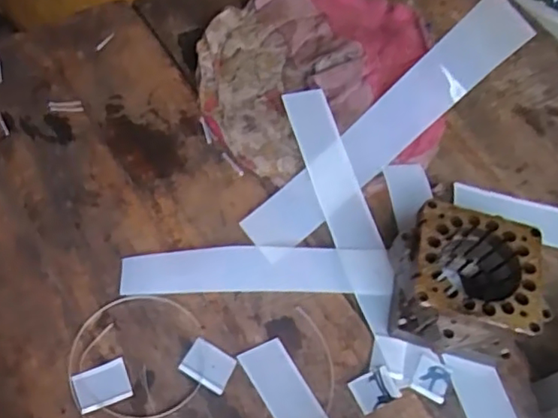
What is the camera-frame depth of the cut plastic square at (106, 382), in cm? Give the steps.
Opposite edges: (75, 397), (128, 376)
Physical size parallel to the image plane ≈ 3.0 cm
Size in pixels = sqrt((128 - 75)^2 + (397 - 376)^2) = 57 px
Focal length ≈ 600 px
Distance = focal length * physical size / size in pixels = 600 * 3.0 / 57 = 31.6 cm
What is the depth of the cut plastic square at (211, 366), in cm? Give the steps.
Opposite edges: (186, 353), (229, 380)
Physical size parallel to the image plane ≈ 2.7 cm
Size in pixels = sqrt((229 - 186)^2 + (380 - 353)^2) = 51 px
Distance = focal length * physical size / size in pixels = 600 * 2.7 / 51 = 31.8 cm
